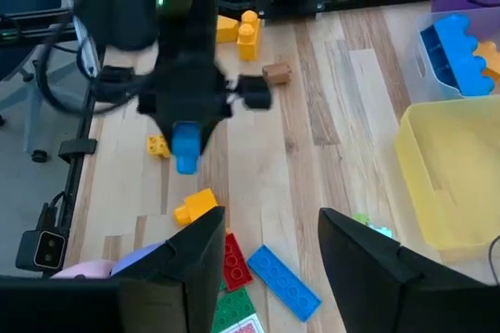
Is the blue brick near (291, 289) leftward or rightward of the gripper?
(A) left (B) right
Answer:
B
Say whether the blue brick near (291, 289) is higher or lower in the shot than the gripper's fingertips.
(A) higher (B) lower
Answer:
B
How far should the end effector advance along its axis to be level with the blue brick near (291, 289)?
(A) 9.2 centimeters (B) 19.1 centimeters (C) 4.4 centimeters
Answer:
B
